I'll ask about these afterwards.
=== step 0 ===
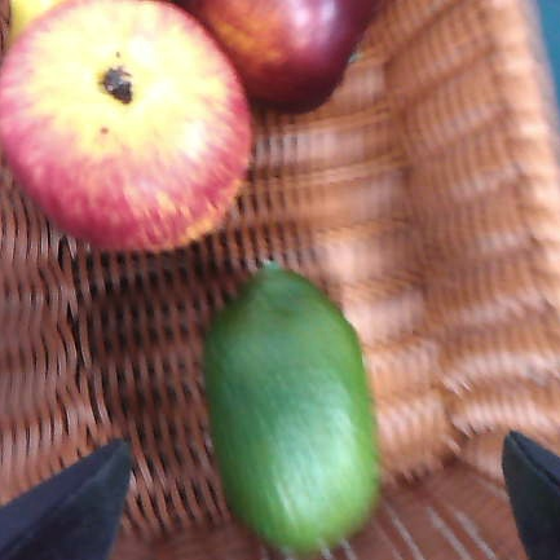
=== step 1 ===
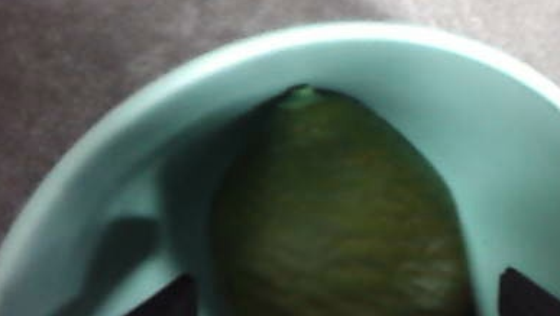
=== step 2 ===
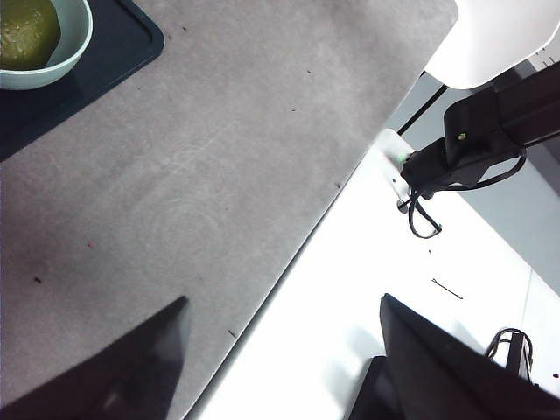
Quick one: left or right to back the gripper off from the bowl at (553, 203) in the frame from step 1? Left
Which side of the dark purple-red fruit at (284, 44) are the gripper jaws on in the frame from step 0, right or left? Right
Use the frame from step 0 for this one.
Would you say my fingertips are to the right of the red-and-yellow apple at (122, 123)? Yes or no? Yes
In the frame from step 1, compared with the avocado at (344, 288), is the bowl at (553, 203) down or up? Up
